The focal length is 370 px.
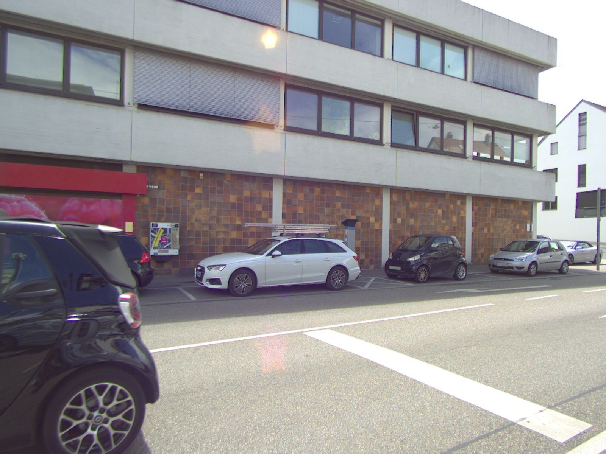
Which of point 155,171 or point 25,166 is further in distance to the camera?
point 155,171

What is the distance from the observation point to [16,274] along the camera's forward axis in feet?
7.34

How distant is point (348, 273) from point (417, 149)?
933 cm

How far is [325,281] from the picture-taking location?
10.4 meters

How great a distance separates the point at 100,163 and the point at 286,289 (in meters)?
7.03

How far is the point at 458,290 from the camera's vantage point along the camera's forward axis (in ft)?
34.4

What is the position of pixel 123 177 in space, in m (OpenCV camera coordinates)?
(-5.61, -1.50, 11.38)

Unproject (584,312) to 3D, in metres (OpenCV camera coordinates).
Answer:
(5.41, 1.58, 7.45)

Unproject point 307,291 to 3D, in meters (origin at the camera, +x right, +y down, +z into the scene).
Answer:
(0.10, 1.63, 9.86)

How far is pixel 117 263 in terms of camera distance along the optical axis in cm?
244

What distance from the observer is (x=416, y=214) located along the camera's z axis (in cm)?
1761

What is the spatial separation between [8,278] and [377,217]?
15117mm

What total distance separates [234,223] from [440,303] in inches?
304

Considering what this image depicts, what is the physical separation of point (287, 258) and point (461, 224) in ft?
40.9

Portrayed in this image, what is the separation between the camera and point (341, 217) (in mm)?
15625

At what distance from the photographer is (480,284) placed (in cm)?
1172

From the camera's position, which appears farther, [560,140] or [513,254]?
[560,140]

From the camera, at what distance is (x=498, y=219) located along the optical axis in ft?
66.7

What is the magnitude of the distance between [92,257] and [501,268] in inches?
696

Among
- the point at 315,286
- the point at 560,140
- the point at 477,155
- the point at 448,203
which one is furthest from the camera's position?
the point at 560,140

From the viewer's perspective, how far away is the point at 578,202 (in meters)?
20.2

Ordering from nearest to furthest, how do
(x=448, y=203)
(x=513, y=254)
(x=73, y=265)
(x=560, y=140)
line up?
1. (x=73, y=265)
2. (x=513, y=254)
3. (x=448, y=203)
4. (x=560, y=140)

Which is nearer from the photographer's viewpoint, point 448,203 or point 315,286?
point 315,286
